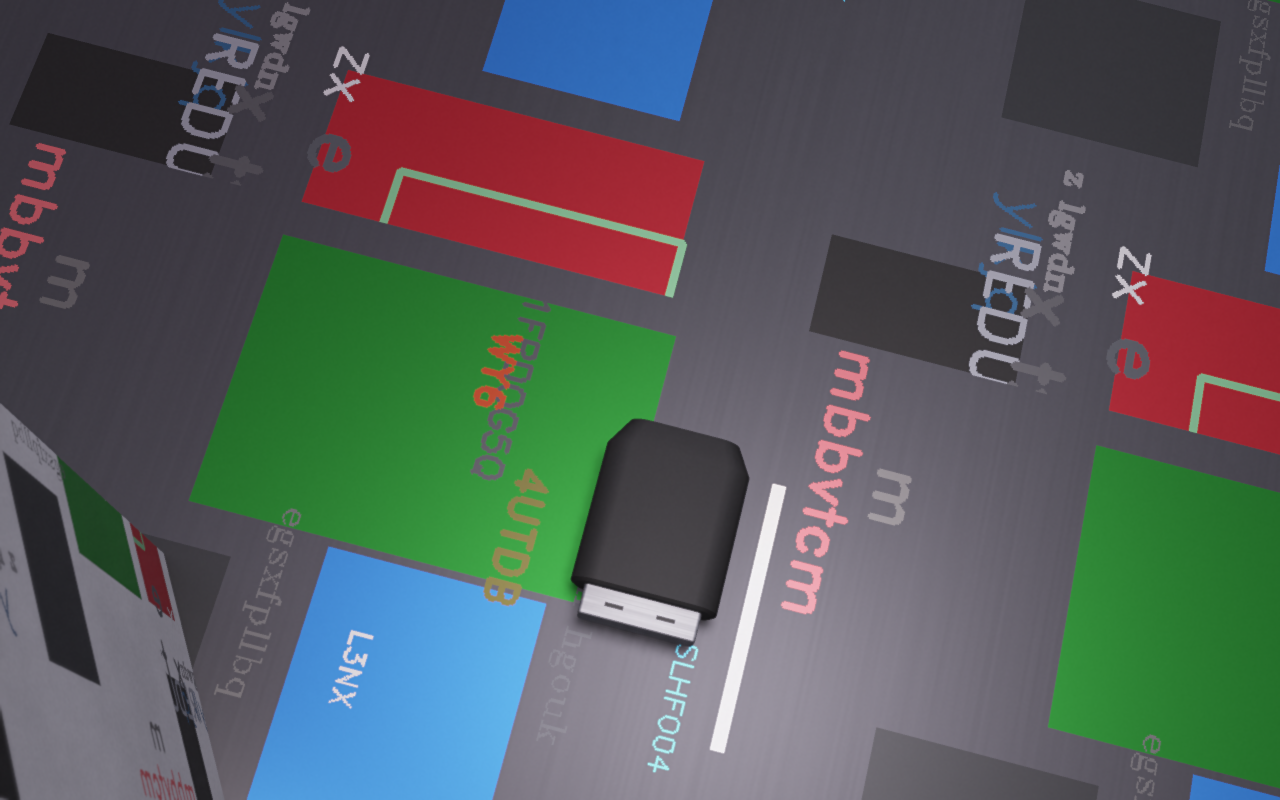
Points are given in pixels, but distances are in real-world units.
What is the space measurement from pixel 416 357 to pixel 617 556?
66 millimetres

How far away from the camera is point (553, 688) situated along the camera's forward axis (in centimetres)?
33.3

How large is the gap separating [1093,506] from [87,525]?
0.689ft

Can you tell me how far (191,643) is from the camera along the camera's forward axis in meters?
0.33

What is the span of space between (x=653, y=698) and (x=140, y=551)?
0.354ft

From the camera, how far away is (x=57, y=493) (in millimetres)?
255

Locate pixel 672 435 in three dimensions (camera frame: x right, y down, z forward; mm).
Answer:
(7, 8, 339)

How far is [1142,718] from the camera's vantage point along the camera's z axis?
33.8 cm

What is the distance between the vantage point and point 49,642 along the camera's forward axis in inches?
8.80

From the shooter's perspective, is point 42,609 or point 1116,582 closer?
point 42,609

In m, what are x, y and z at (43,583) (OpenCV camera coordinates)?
(-0.086, 0.026, 0.230)

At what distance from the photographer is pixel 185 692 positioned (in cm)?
31.4

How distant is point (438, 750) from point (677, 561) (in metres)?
0.06

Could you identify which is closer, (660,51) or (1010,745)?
(1010,745)

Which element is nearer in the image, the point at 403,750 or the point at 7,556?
the point at 7,556

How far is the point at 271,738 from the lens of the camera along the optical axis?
1.073 ft

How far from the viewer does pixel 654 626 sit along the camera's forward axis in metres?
0.33
